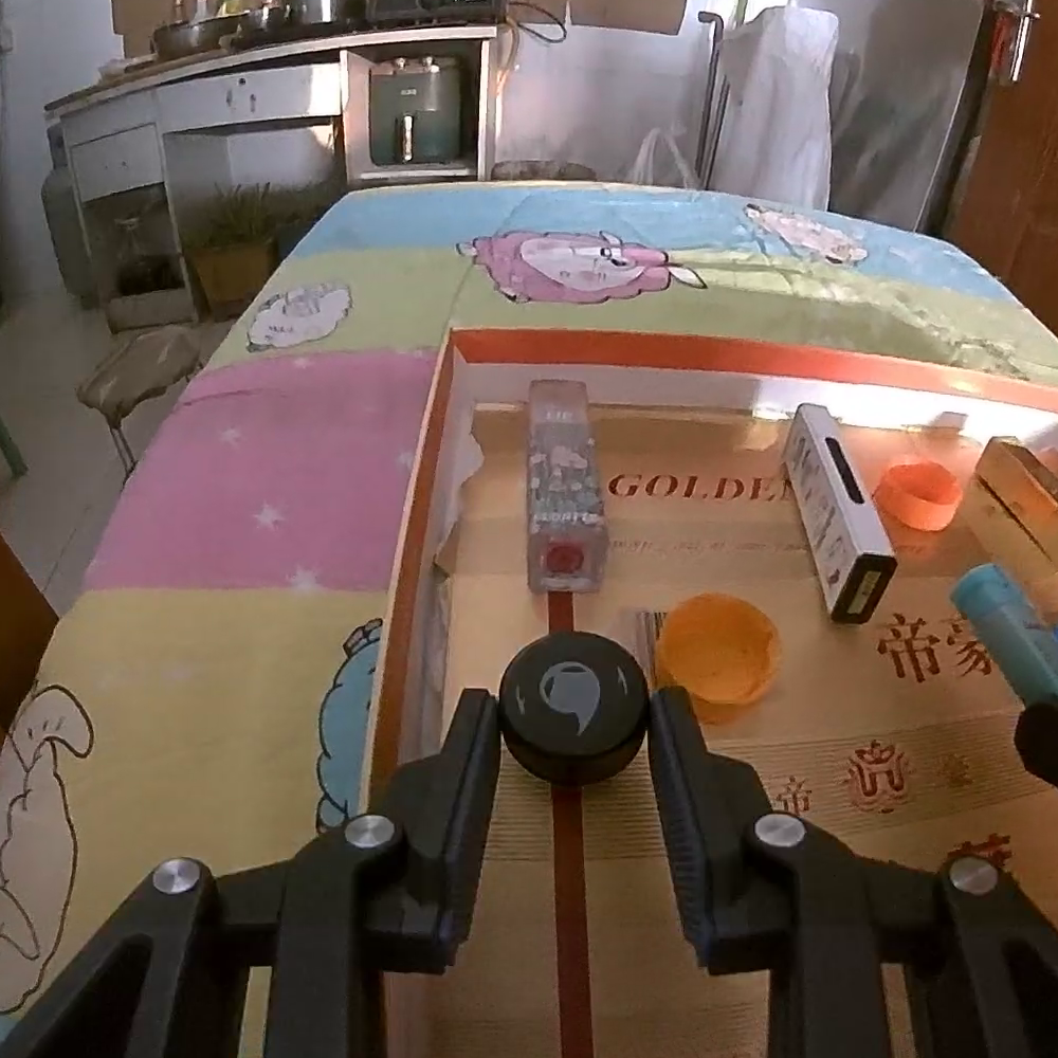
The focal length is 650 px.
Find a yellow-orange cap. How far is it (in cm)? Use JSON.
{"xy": [715, 646], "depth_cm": 15.0}
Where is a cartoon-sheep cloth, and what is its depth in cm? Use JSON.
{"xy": [245, 477], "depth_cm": 20.0}
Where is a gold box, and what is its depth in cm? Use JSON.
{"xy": [1034, 497], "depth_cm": 20.2}
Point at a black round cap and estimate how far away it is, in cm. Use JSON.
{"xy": [572, 709], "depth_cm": 12.0}
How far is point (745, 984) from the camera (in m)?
0.109
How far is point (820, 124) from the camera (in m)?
1.061
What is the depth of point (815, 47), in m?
0.932
